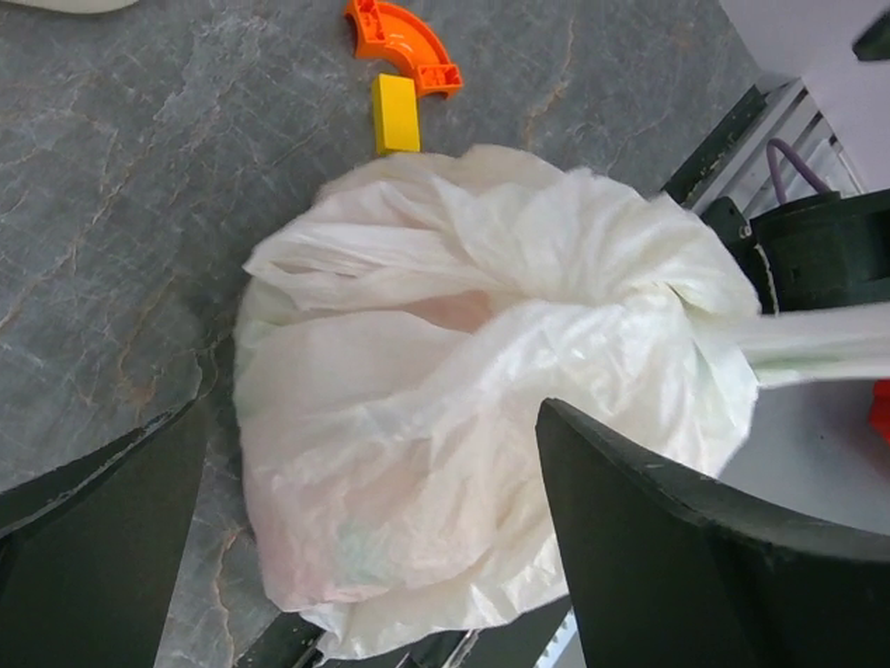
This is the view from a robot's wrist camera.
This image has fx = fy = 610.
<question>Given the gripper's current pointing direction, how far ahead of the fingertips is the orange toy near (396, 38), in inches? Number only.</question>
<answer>13</answer>
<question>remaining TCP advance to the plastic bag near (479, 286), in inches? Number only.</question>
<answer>3</answer>
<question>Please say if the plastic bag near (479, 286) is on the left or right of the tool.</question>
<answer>right</answer>
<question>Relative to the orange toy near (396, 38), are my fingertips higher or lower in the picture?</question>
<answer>lower</answer>
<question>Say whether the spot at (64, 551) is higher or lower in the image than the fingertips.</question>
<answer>lower</answer>
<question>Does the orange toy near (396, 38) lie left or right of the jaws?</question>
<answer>right</answer>
